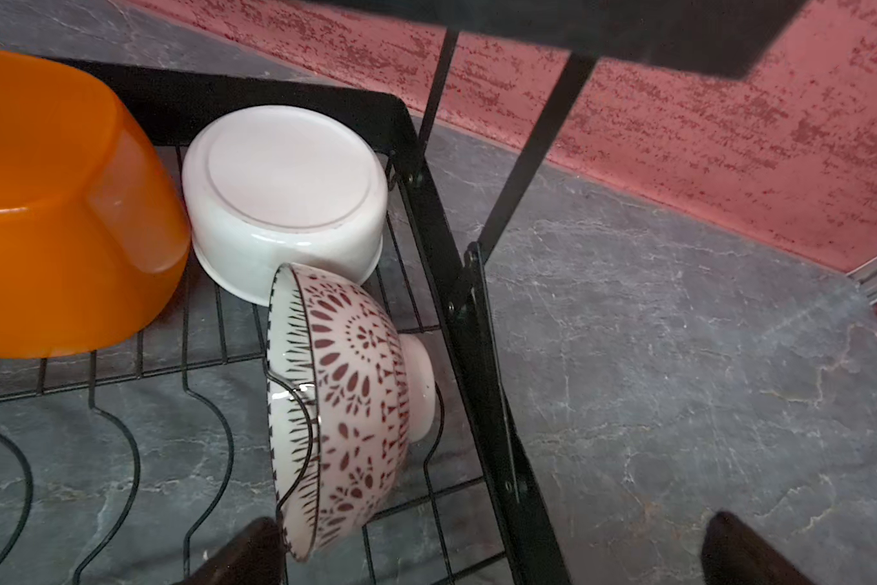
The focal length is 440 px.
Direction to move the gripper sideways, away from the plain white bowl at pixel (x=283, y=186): right.
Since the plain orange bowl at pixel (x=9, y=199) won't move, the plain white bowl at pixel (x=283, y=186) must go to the left in the image to meet it.
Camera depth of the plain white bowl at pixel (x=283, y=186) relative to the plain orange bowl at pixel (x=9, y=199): farther.
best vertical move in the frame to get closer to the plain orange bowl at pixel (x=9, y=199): up
